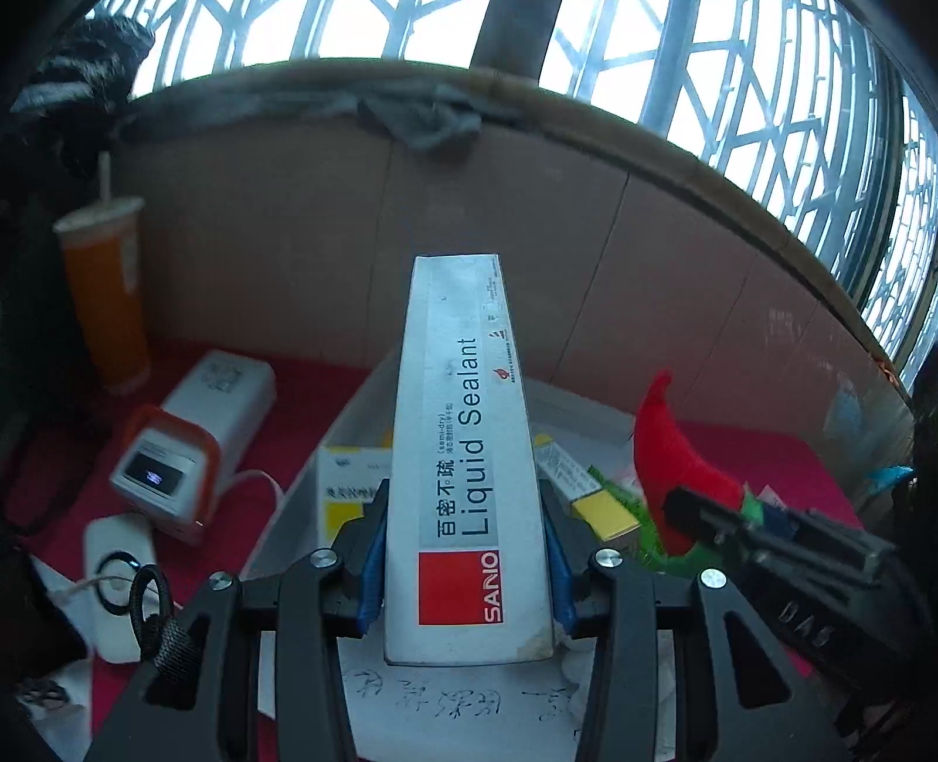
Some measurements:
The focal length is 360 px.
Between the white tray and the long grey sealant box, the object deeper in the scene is the white tray.
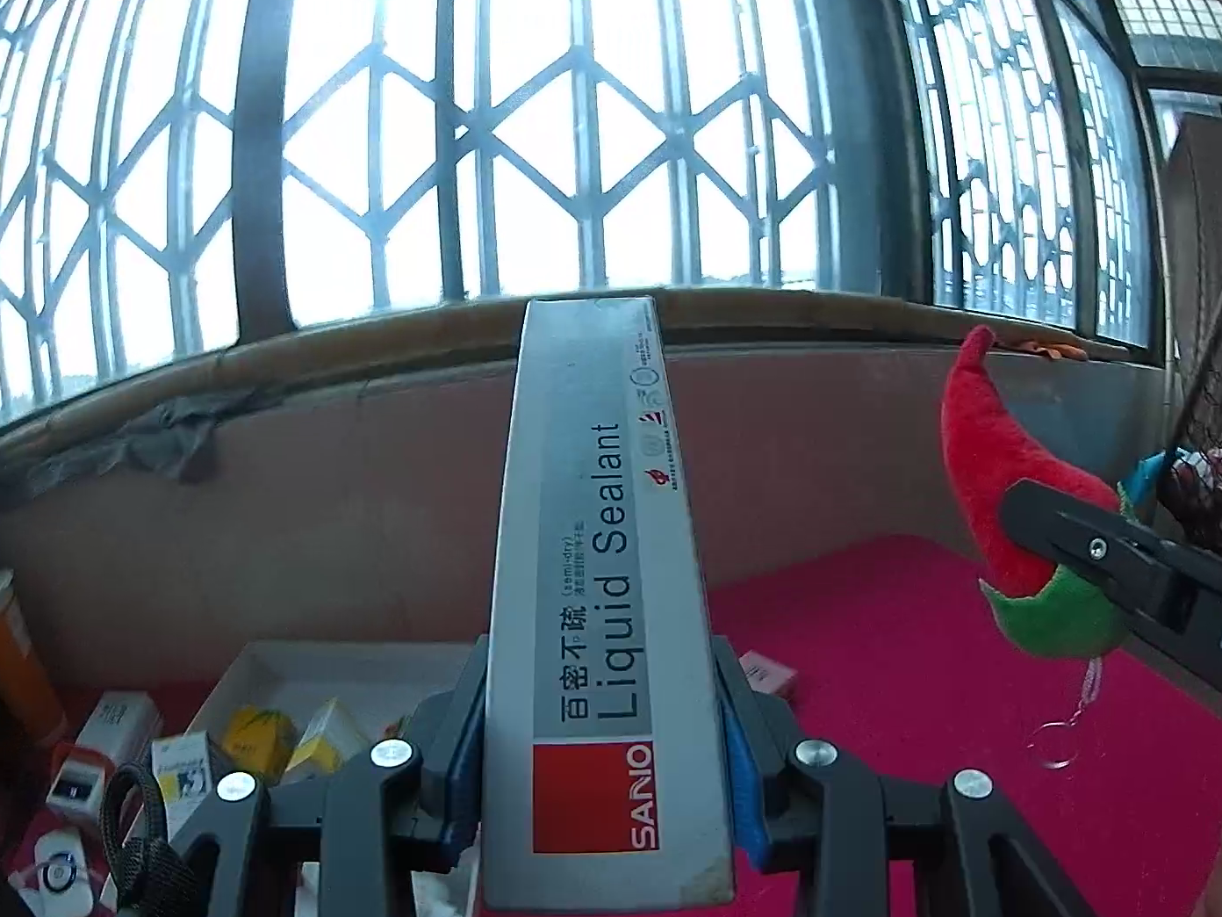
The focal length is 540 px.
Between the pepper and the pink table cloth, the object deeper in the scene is the pink table cloth.
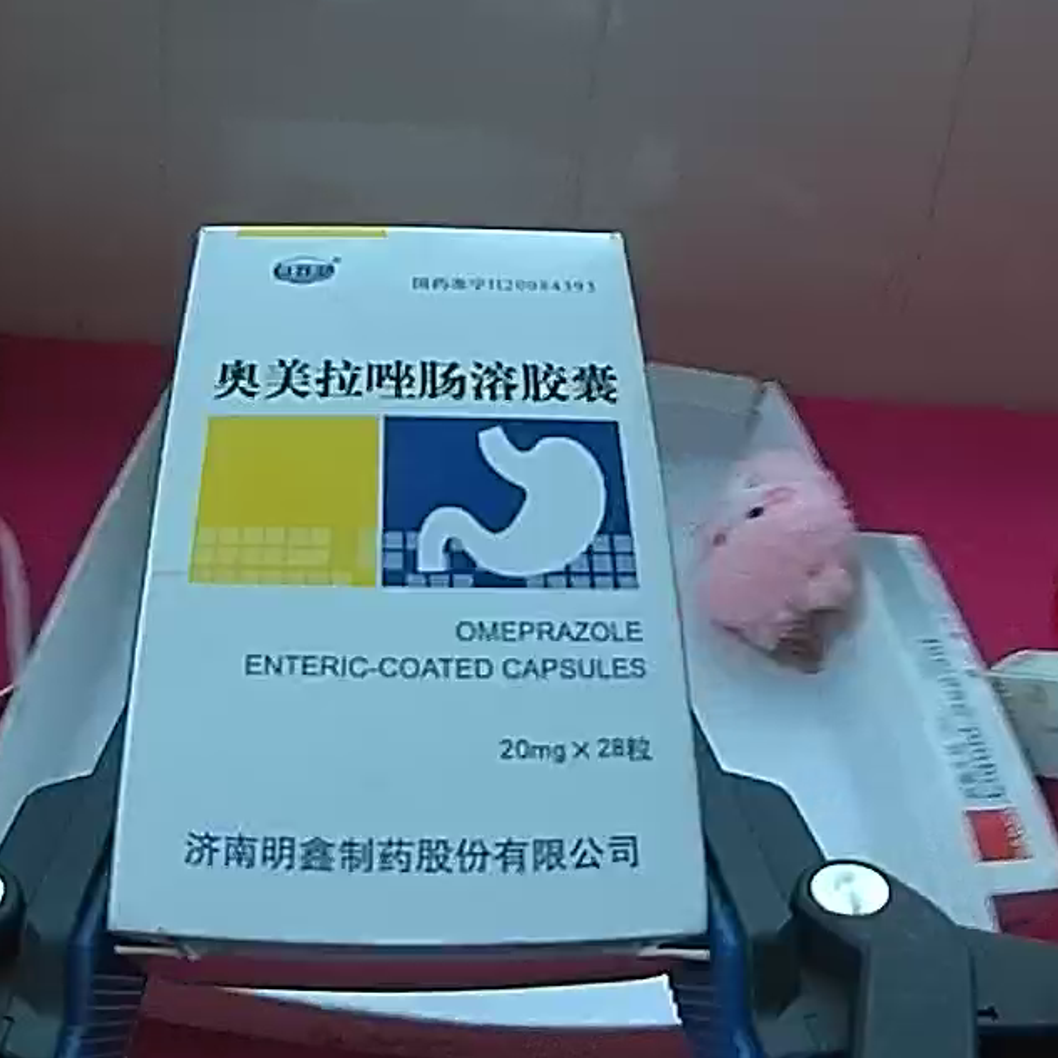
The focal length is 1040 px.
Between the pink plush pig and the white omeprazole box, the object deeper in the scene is the pink plush pig.
